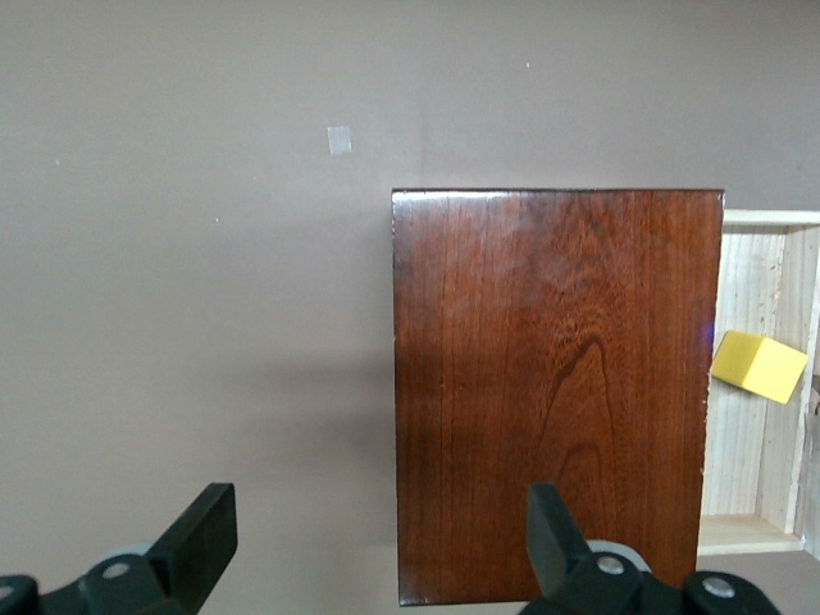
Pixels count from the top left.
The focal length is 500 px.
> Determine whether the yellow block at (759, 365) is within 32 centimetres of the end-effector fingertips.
No.
